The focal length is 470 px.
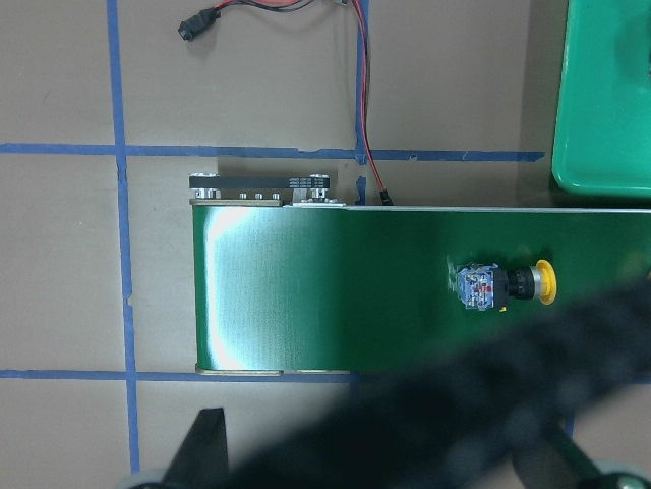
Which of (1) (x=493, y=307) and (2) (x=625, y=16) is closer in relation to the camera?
(1) (x=493, y=307)

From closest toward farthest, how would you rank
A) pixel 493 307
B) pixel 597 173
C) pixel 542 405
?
pixel 542 405
pixel 493 307
pixel 597 173

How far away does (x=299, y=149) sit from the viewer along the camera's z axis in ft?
1.546

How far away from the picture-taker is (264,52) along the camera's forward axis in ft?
1.498

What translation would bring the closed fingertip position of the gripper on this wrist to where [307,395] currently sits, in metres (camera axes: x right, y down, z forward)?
(-0.035, 0.104, 0.352)

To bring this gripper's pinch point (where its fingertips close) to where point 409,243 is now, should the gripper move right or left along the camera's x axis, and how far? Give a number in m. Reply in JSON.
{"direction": "right", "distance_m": 0.059}

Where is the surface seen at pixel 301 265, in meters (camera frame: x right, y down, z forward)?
(-0.024, 0.017, 0.417)

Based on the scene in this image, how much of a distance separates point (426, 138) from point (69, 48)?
0.358 m

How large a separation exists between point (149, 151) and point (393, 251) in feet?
0.858

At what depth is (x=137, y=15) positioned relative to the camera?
450mm

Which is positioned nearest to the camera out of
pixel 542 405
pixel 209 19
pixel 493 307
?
pixel 542 405

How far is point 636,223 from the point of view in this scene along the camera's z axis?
42.0 cm

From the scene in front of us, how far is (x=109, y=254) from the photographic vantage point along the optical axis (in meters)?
0.487

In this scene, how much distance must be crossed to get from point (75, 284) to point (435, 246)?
1.208 ft

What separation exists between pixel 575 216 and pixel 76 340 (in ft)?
1.671

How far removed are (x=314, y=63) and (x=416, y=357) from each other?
29.5 cm

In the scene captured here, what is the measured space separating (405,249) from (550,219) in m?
0.131

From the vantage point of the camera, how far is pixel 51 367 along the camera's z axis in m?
0.506

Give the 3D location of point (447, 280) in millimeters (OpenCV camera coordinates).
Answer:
(106, 31, 422)

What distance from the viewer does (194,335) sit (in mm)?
501

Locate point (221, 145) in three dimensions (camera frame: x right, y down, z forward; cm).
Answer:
(-10.7, -10.1, 47.0)

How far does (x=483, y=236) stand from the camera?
417 millimetres

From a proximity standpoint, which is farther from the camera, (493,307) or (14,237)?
(14,237)

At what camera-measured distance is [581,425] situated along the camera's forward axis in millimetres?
523

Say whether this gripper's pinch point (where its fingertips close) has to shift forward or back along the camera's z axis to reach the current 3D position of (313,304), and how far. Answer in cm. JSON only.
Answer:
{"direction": "forward", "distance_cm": 26.2}

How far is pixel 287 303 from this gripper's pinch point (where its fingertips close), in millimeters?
266

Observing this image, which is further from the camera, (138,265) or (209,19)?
(138,265)
